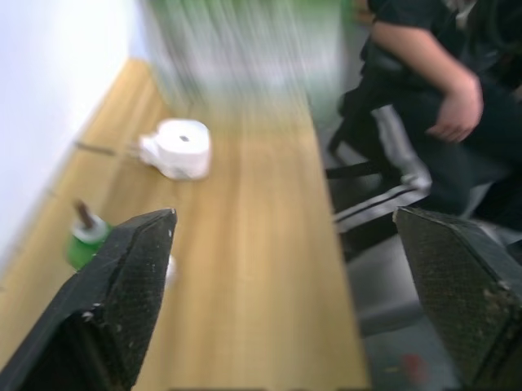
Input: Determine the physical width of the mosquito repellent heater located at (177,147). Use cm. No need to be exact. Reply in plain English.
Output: The mosquito repellent heater located at (177,147) measures 8 centimetres across.
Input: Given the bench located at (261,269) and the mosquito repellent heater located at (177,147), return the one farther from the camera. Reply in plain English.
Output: Measured from the camera, the farther of the bench located at (261,269) and the mosquito repellent heater located at (177,147) is the mosquito repellent heater.
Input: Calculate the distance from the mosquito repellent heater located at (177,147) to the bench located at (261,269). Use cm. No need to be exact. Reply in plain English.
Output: The mosquito repellent heater located at (177,147) and the bench located at (261,269) sit about 16 centimetres from each other.
